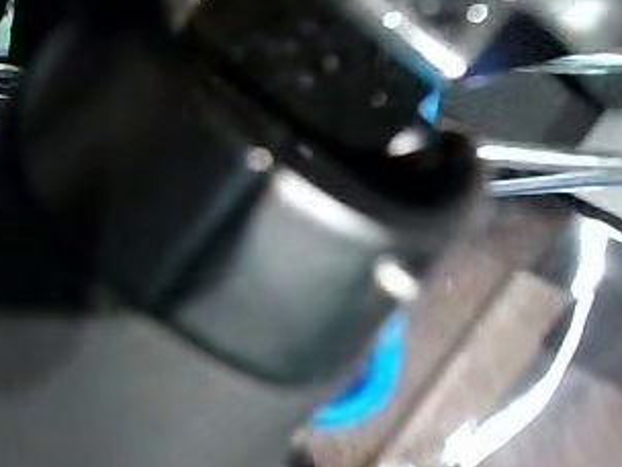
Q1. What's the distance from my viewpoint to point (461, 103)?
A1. about 70.6 centimetres

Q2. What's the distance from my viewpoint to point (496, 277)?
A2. about 97.1 centimetres

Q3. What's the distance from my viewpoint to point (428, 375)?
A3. about 99.2 centimetres

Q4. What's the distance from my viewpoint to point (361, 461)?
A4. about 102.0 centimetres

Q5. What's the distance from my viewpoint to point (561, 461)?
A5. about 104.9 centimetres

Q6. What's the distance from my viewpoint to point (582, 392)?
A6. about 106.3 centimetres

